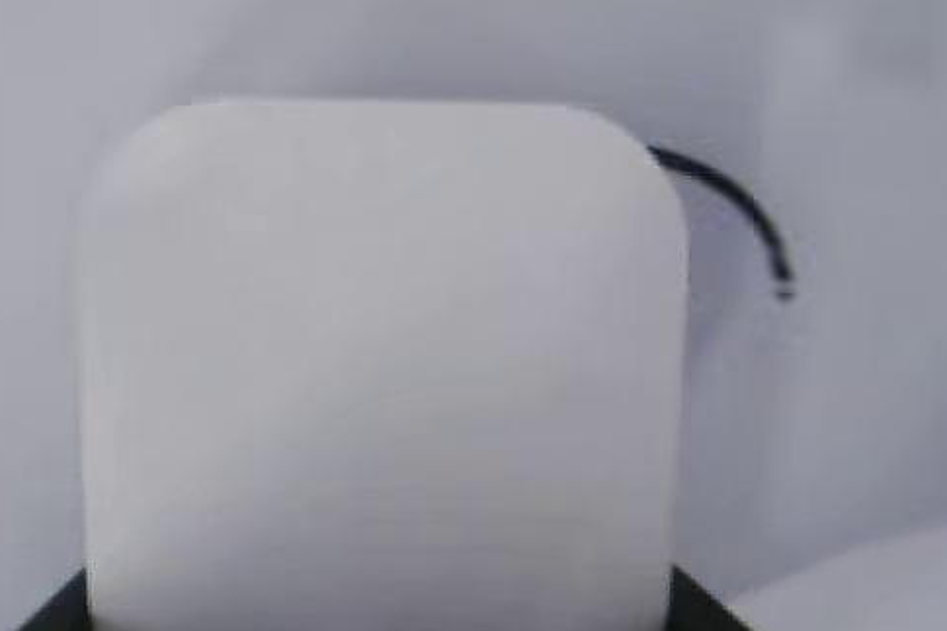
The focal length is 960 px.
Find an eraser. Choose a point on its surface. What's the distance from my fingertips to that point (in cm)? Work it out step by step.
Where the fingertips would meet: pixel (374, 614), depth ≈ 12.1 cm
Eraser: pixel (381, 411), depth ≈ 9.1 cm
Forward = object depth - fingertip depth = 9.1 - 12.1 = -3.0 cm
Right of the fingertips ≈ 0.1 cm
Down from the fingertips ≈ -2.6 cm
Straight-line distance = sqrt(forward^2 + right^2 + down^2) = sqrt((-3.0)^2 + 0.1^2 + (-2.6)^2) = 4.0 cm
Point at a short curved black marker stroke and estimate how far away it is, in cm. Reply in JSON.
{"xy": [748, 206], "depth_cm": 12.9}
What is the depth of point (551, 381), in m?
0.092
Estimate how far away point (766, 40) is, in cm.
12.4
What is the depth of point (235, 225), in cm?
9.0
